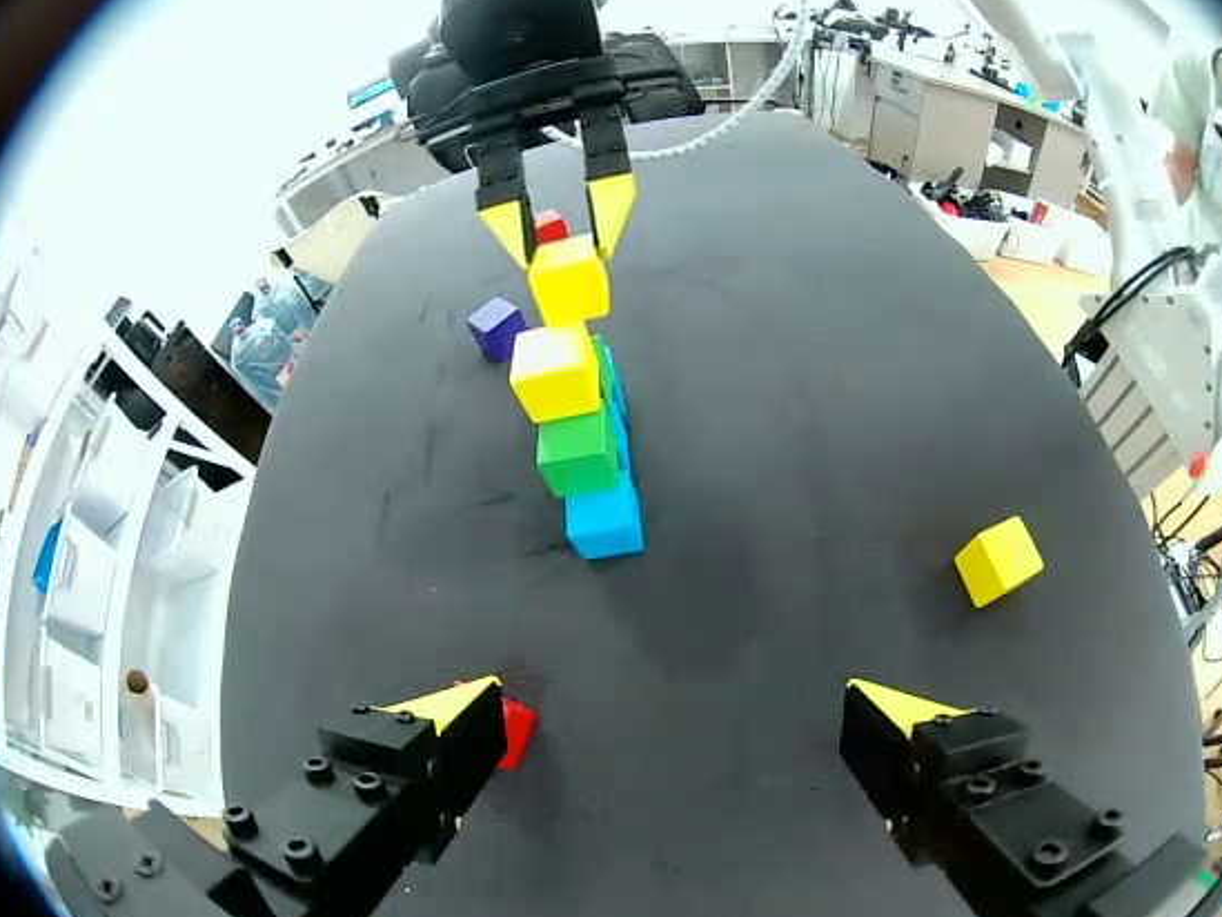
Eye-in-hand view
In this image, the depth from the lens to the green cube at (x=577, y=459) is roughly 0.189 m.
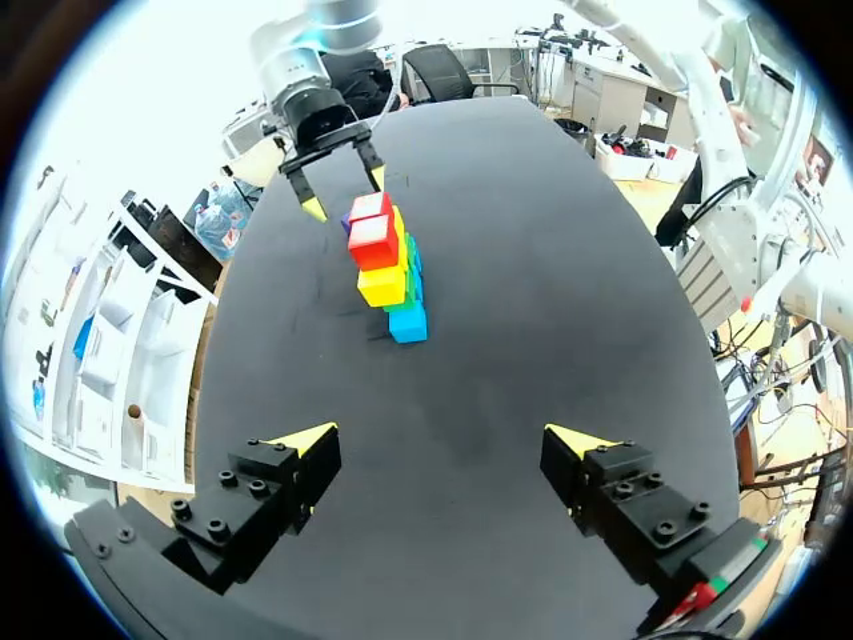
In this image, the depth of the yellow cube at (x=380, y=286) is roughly 0.208 m.
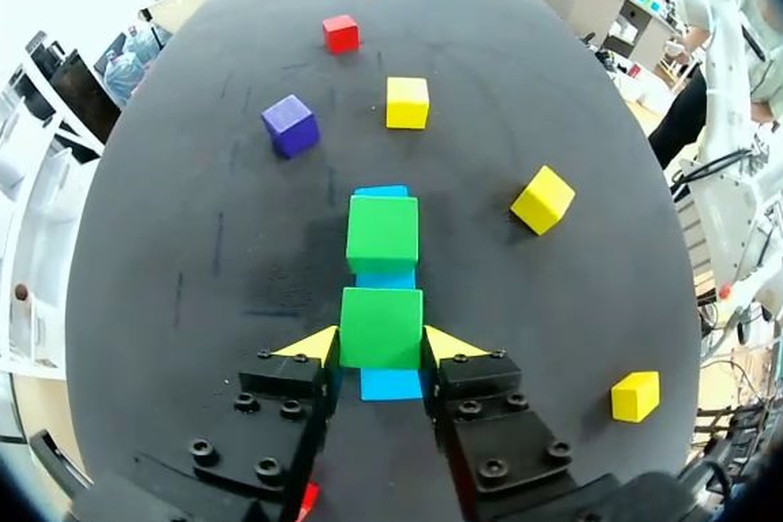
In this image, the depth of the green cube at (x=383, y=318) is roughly 0.098 m.
